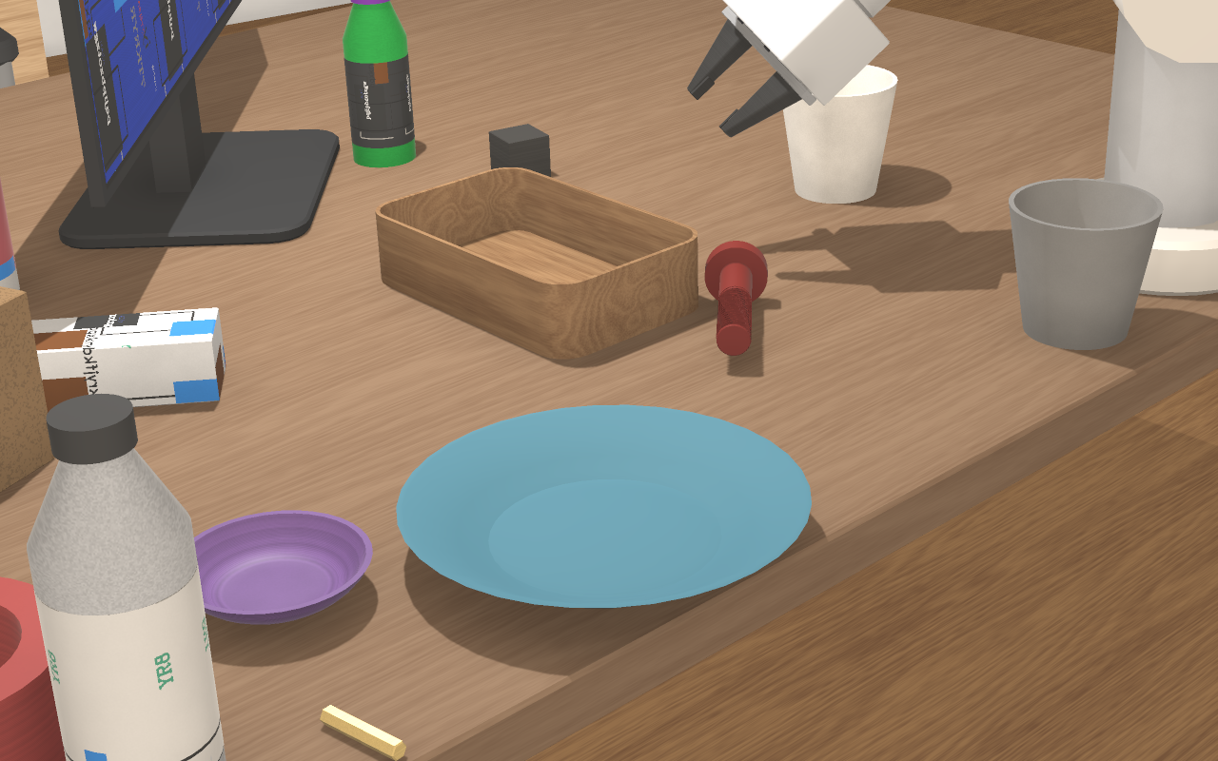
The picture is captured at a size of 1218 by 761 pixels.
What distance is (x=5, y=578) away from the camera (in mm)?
791

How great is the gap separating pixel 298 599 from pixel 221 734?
12.7 centimetres

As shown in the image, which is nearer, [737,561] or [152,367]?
[737,561]

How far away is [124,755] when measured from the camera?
0.697 metres

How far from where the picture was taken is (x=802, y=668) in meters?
1.897

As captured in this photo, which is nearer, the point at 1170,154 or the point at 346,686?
the point at 346,686

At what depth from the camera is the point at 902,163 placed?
1.375 meters

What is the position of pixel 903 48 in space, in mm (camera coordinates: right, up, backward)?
(256, 288, -1645)

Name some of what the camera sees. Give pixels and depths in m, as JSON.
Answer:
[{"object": "plate", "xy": [603, 506], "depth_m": 0.921}, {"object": "block", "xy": [520, 148], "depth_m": 1.348}]

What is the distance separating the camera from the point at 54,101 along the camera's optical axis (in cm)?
158.0

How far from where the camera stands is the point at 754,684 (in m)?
1.874

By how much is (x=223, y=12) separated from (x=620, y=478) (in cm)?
64.1

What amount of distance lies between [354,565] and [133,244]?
481 millimetres

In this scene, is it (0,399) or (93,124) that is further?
(93,124)

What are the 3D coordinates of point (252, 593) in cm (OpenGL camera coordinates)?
(-16.2, -9.7, -85.9)

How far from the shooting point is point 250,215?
1288 mm

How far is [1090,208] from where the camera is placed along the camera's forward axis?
110.7cm

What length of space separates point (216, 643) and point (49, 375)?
0.270m
